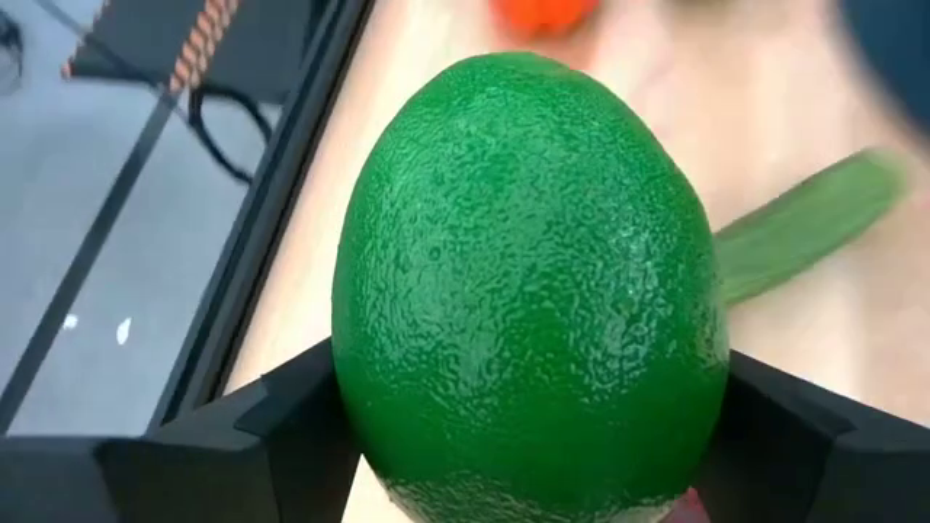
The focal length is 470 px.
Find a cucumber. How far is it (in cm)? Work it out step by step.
Location: (770, 246)
Edges: (787, 192), (824, 256)
Apparent size = sqrt((824 - 787)**2 + (256 - 192)**2) = 74 px
Actual size ~ 3.1 cm
Distance = focal length * actual size / apparent size = 470 * 3.1 / 74 = 19.7 cm
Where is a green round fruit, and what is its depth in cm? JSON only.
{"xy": [531, 331], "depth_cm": 6.1}
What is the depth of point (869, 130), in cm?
24.6
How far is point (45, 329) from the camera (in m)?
1.270
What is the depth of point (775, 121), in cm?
25.6
